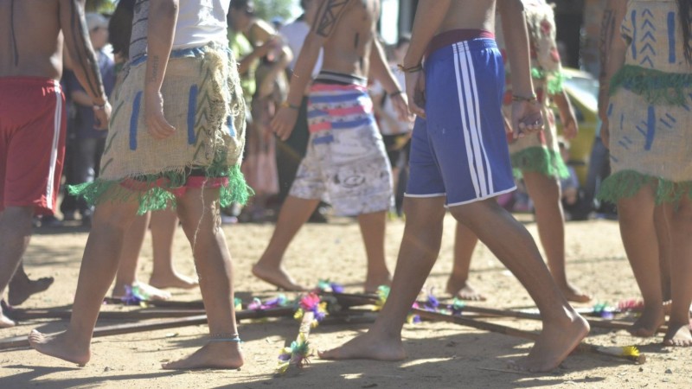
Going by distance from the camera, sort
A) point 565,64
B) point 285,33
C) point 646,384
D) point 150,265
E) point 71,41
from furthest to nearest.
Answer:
point 565,64 > point 285,33 > point 150,265 > point 71,41 > point 646,384

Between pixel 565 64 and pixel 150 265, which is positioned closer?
pixel 150 265

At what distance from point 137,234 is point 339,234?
8.58 meters

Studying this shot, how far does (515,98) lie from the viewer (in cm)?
891

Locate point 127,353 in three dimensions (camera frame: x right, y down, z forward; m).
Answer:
(-1.02, 0.74, 9.26)

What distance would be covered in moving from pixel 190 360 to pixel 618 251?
10436mm

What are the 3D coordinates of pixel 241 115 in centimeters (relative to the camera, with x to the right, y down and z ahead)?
(-46, -35, 877)

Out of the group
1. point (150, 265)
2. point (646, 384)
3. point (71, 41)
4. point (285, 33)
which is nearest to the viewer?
point (646, 384)

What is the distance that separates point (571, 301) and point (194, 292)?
7.99ft

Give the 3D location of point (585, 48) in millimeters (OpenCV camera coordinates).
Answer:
(4707, -2869, 39125)

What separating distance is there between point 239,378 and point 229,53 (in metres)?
1.45

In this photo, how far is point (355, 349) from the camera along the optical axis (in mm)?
8891

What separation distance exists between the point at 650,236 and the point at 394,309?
1.66m

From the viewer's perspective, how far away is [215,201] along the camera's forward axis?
8516 millimetres

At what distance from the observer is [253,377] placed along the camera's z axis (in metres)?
8.28

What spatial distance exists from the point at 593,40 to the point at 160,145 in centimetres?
3071

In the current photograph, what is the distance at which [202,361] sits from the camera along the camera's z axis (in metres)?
8.42

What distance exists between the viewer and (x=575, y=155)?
26.4 meters

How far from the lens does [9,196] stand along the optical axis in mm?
9727

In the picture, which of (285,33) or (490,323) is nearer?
(490,323)

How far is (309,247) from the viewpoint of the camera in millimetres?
18281

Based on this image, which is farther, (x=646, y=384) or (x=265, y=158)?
(x=265, y=158)

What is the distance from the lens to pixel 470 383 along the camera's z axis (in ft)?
26.6
